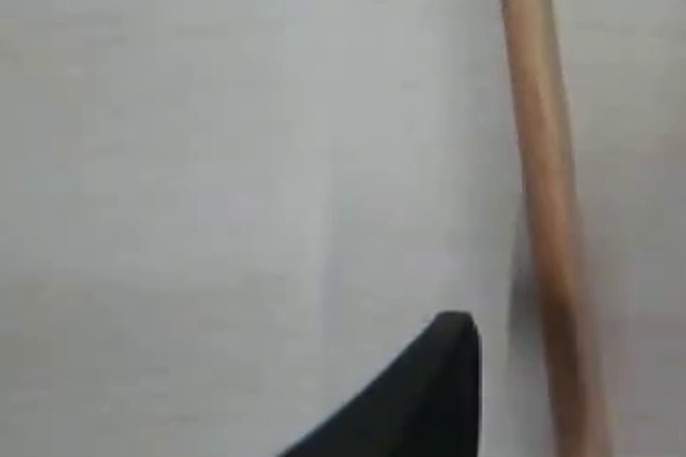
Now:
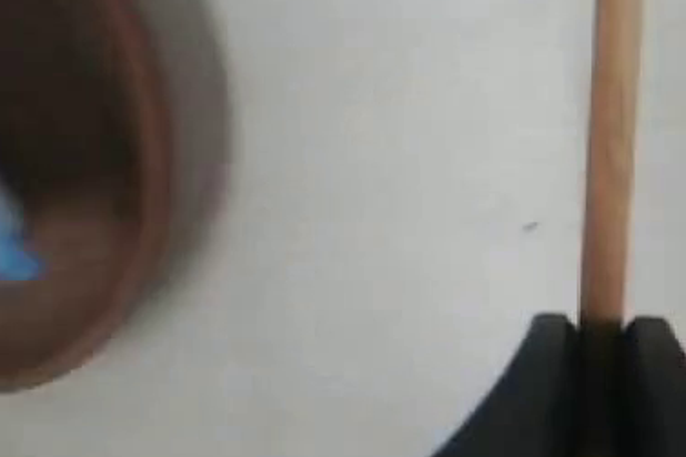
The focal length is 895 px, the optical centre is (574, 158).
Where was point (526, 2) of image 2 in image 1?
[266, 286]
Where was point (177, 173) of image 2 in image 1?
out of view
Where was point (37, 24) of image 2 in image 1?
out of view
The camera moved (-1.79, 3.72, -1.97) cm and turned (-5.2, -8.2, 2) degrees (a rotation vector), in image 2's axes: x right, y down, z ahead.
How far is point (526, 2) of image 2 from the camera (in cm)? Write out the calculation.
In image 1: (266, 286)
Lens distortion: small
Corrected for the turn = (266, 286) rotated by (5.2, 8.2, -2) degrees = (409, 209)
Disparity in y = 209 − 2 = 207 px
Pixels from centre = 209 − 158 = 51 px
Depth = (focal length × move down − pixels from centre × move ahead) / disparity = (895 × 3.72 − 51 × (-1.97)) / 207 = (3329.4 − (-100.47)) / 207 = 3429.87 / 207 = 16.6 cm
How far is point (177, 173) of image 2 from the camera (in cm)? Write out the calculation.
In image 1: out of view, so can't triangulate
Depth ≈ 19.7 cm
